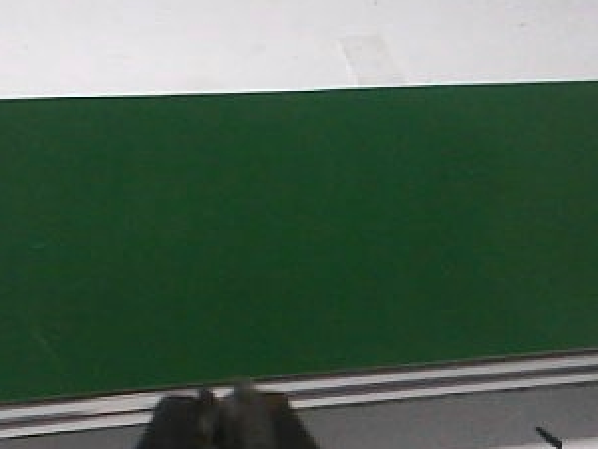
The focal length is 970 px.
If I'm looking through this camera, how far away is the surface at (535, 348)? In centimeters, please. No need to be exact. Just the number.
37
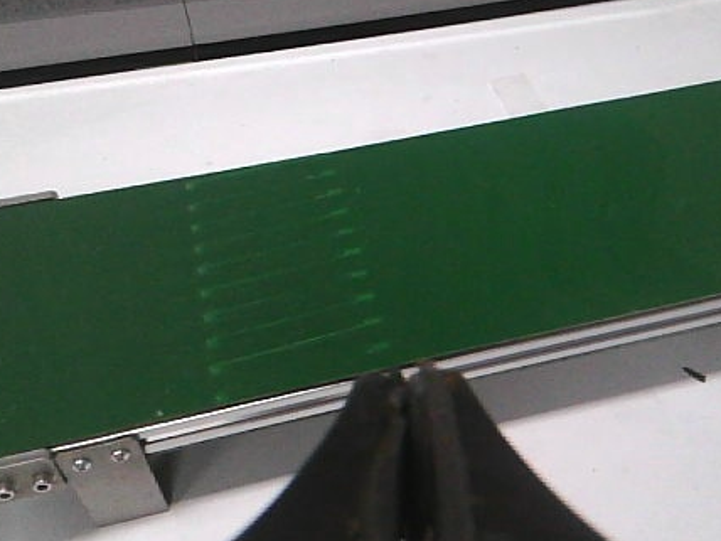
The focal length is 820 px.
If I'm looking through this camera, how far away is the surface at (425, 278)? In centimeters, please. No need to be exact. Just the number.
40
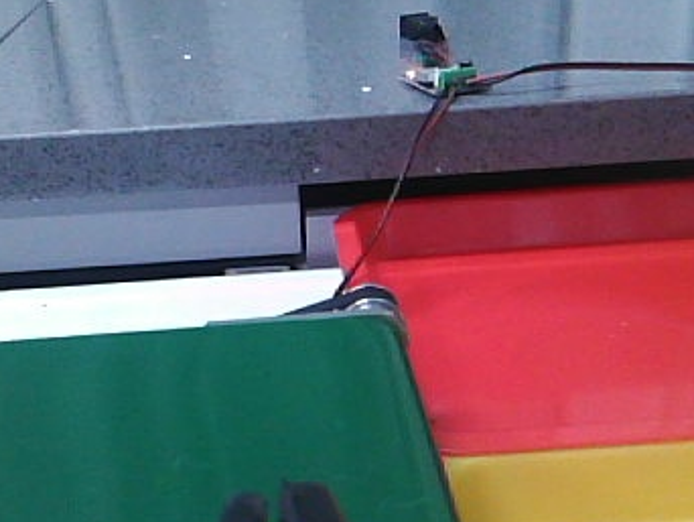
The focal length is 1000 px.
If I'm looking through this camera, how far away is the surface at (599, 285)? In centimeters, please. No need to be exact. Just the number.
57
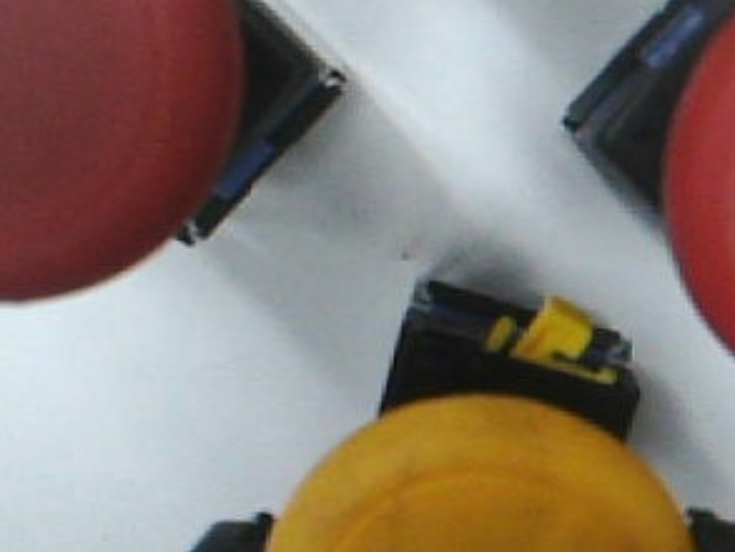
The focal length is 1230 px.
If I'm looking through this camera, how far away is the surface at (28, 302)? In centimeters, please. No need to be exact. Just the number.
10
